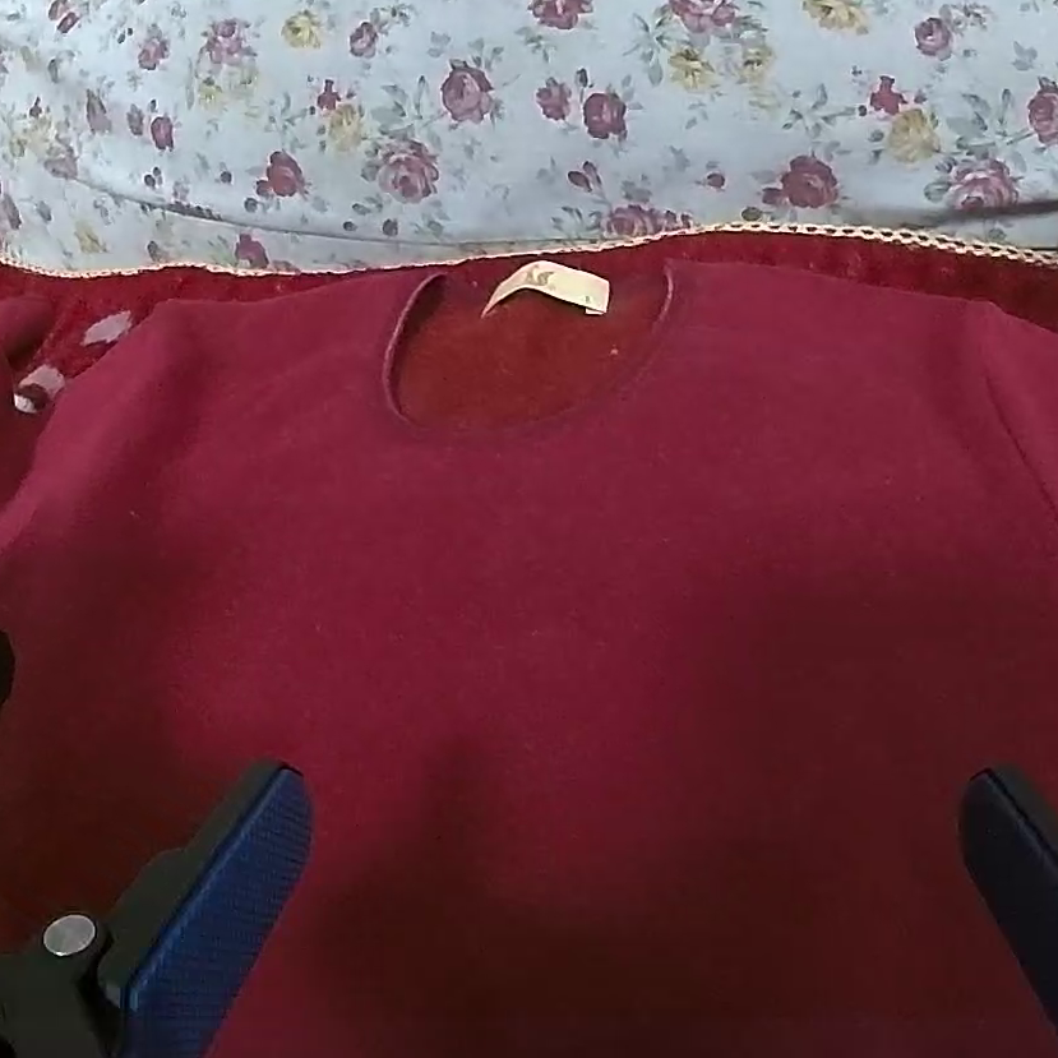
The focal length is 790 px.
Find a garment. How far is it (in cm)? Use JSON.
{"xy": [632, 999], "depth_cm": 11.7}
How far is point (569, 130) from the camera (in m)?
0.313
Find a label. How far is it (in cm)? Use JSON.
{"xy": [554, 280], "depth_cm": 27.5}
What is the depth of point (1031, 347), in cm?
22.4
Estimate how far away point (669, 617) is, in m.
0.173
